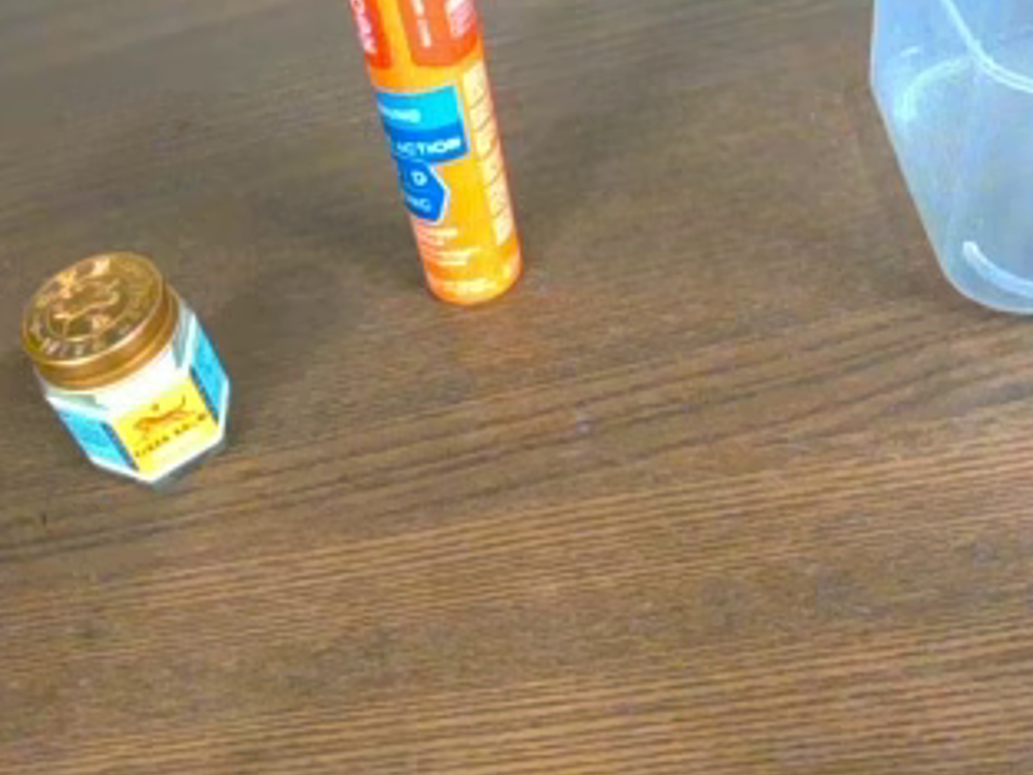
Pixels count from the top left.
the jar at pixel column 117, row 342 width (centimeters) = 4
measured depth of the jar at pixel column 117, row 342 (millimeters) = 260
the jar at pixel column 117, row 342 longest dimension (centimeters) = 6
